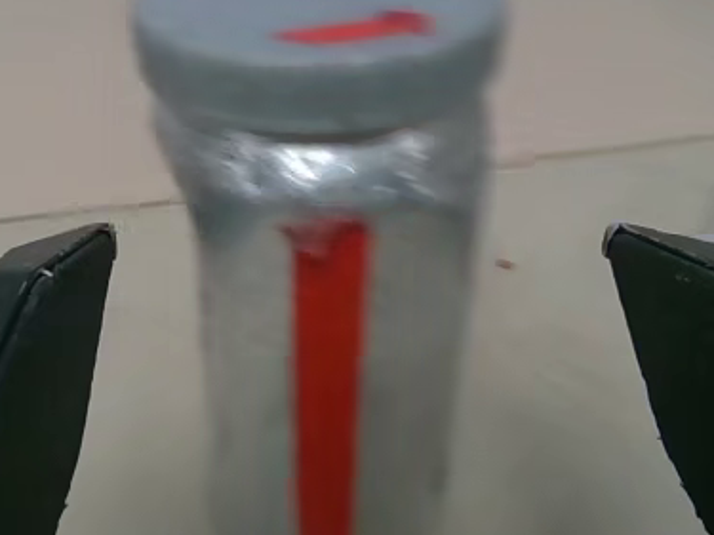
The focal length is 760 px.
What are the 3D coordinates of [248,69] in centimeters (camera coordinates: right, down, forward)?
(-1.2, -2.1, 7.9)

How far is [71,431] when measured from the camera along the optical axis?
0.080 m

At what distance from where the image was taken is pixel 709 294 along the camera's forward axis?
0.271 feet

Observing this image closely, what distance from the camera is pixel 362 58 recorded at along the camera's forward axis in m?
0.080

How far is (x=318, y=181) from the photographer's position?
0.085 m

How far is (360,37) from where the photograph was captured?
8.2 centimetres

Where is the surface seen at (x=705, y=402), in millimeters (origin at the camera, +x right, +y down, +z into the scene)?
(37, 14, 84)

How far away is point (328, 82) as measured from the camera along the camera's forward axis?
7.9 centimetres

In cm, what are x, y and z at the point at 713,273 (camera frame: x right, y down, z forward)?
(3.7, 0.0, 8.3)

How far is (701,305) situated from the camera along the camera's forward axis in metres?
0.084

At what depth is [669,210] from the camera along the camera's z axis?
0.225 m

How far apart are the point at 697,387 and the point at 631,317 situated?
0.052ft

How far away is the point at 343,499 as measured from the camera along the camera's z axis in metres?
0.122
